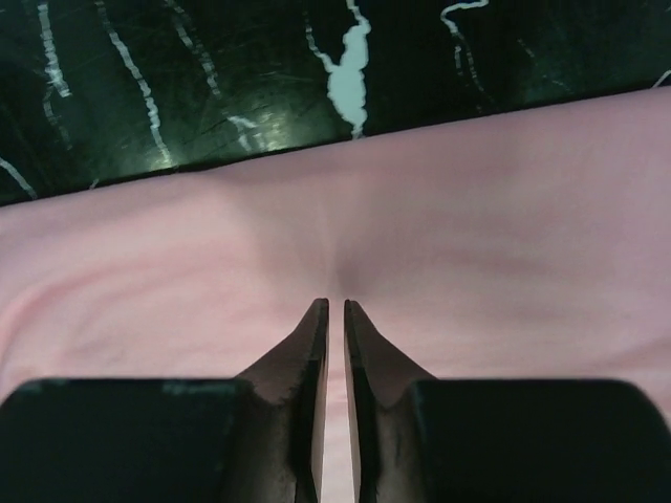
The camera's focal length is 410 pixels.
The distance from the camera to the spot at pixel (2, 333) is 21 cm.
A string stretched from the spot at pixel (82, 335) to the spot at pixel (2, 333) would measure 5 cm.
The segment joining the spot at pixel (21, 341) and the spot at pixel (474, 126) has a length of 24 cm.
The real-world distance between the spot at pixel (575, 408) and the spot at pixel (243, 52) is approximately 13 cm.
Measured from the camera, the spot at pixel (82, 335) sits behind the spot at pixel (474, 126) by 8 cm.
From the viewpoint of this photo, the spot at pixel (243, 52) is 12 cm away.
